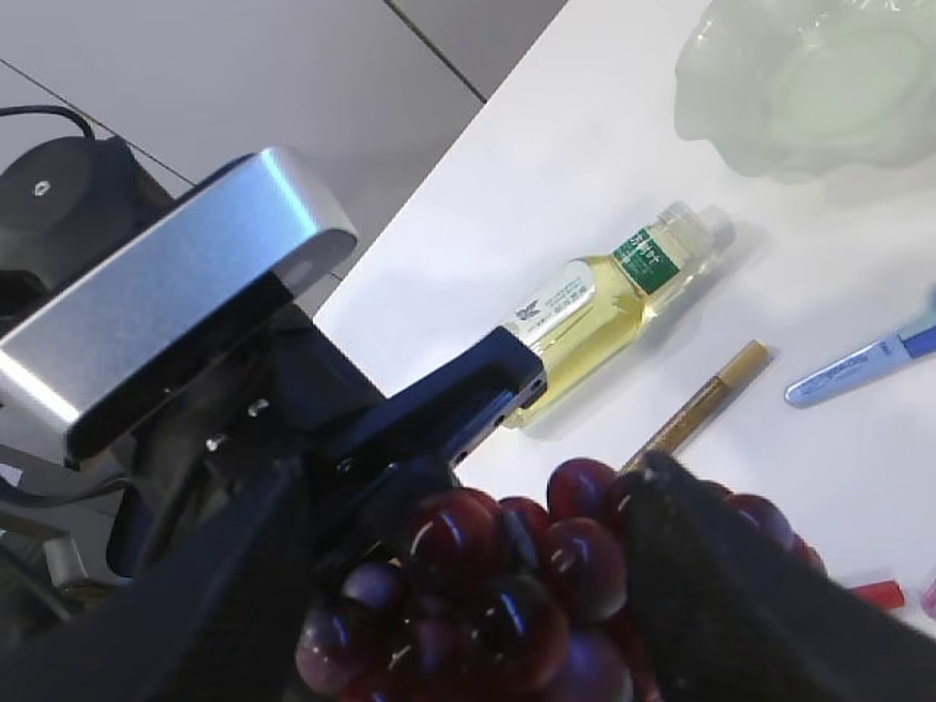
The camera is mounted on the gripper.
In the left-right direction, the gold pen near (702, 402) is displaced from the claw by six inches right.
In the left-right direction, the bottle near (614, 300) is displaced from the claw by four inches right.
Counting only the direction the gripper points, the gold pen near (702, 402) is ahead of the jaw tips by eleven inches.
